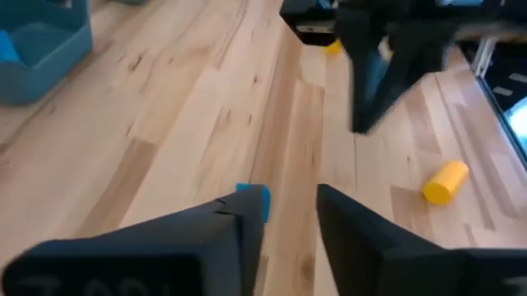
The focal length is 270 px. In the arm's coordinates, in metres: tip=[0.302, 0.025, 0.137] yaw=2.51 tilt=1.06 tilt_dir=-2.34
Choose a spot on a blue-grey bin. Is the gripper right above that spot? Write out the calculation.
Blue-grey bin: at (48, 28)
Spot straight below the gripper: (238, 283)
Offset right in the image ≈ -0.266 m
Offset up in the image ≈ 0.279 m
Image right, in the arm's axes = (cos(yaw), sin(yaw)) = (cos(2.51), sin(2.51)) = (-0.807, 0.590)
Image up, in the arm's axes = (-sin(yaw), cos(yaw)) = (-0.590, -0.807)
Move = offset right × image right + offset up × image up = -0.266 × (-0.807, 0.590) + 0.279 × (-0.590, -0.807) = (0.050, -0.382) m
Target = tip + move = (0.302, 0.025) + (0.050, -0.382) = (0.352, -0.357) m
Distance to move = √(0.050² + (-0.382)²) = 0.385 m
Lined up (within 0.02 m)? 0.385 ≥ 0.02, so no
